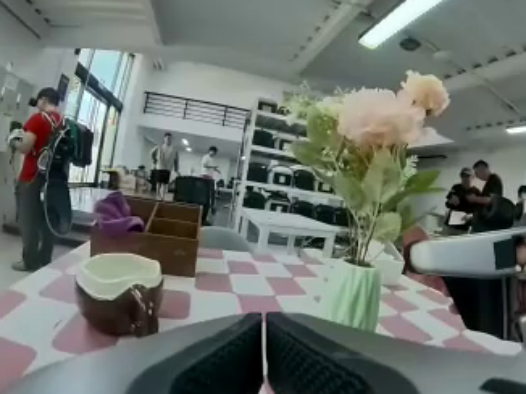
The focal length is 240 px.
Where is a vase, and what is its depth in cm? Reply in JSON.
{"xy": [352, 288], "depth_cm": 18.4}
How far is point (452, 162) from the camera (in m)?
4.60
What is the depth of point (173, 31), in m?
2.80
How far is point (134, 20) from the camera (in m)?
2.56
